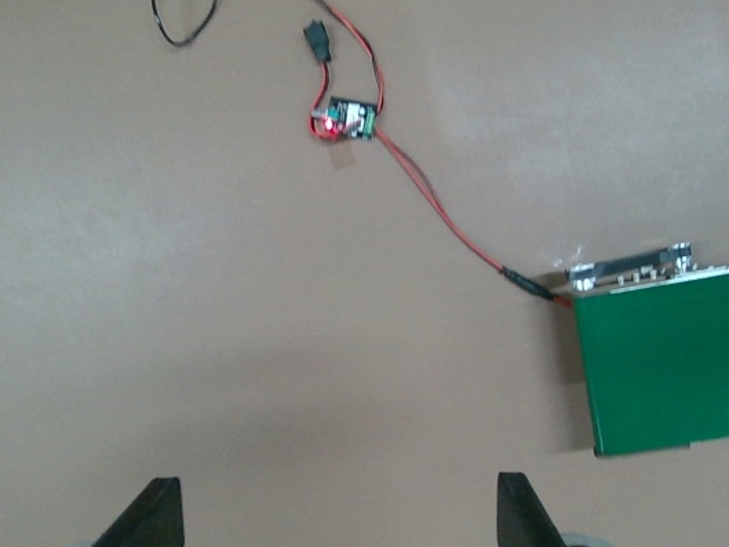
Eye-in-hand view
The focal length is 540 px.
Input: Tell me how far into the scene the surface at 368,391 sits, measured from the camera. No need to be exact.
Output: 0.57 m
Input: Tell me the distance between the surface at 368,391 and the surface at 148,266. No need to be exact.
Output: 0.27 m
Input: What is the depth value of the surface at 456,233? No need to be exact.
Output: 0.54 m
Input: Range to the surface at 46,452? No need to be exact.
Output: 0.61 m
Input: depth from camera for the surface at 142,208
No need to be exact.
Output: 0.58 m
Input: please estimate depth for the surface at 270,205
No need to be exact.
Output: 0.56 m
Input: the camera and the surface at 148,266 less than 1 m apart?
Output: yes
